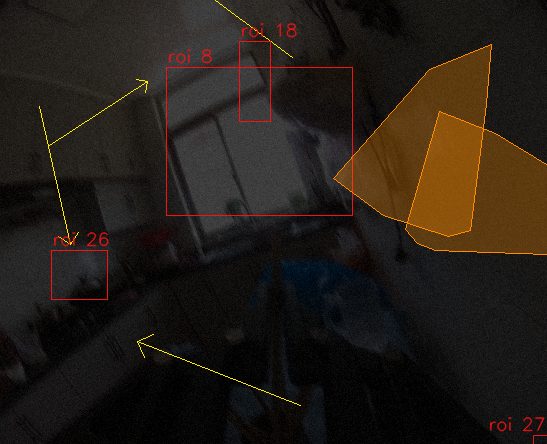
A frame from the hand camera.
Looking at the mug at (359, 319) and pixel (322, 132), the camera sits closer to the mug at (359, 319).
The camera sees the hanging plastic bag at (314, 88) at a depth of 42.6 cm.
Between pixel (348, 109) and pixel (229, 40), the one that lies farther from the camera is pixel (229, 40).
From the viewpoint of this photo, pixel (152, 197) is 215.6 cm away.
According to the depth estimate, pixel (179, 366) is 6.2 cm from the camera.
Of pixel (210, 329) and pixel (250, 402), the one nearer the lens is pixel (250, 402).
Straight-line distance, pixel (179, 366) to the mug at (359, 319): 39.4 cm.
